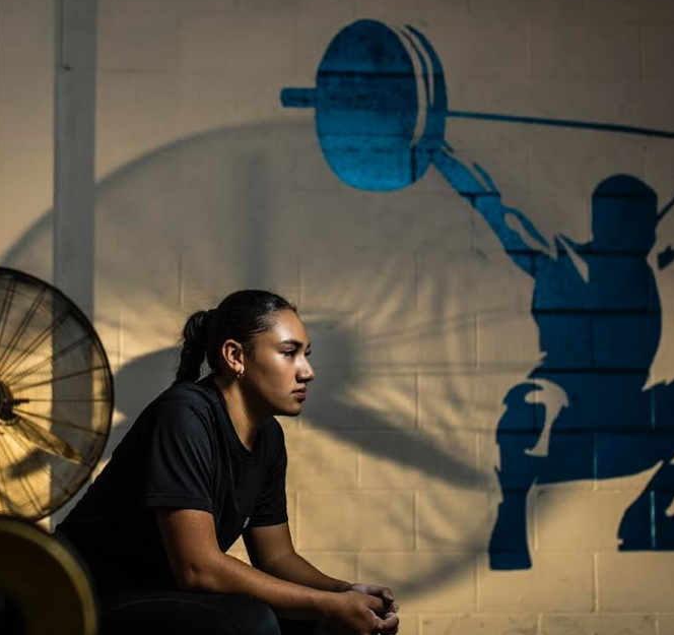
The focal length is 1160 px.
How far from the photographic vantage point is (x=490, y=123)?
3.86 meters

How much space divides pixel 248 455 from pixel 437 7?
195 cm

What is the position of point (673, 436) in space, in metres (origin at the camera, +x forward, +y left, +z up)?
(3.79, -1.10, -0.39)

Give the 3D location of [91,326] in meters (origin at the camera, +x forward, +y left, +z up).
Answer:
(3.33, 0.70, -0.03)

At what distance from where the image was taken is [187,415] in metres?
2.37

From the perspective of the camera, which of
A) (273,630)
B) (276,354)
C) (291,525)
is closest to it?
(273,630)

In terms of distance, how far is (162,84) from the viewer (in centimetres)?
382

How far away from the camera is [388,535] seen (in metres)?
3.73

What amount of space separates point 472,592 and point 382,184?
135 centimetres

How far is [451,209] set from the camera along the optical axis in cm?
383

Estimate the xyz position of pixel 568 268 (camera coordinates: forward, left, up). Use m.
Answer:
(3.83, -0.77, 0.16)

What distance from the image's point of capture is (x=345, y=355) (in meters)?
3.78

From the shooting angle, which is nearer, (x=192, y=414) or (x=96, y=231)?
(x=192, y=414)

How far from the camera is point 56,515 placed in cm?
373

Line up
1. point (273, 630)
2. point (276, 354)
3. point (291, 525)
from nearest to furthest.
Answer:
point (273, 630) → point (276, 354) → point (291, 525)

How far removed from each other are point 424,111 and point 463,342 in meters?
0.78

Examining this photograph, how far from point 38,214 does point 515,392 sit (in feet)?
5.38

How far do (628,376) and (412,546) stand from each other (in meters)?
0.90

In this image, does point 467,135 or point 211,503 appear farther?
point 467,135

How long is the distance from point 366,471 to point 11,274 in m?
1.27

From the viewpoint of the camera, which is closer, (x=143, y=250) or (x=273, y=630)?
(x=273, y=630)

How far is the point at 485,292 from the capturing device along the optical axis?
12.5 feet

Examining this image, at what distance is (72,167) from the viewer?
3.79m
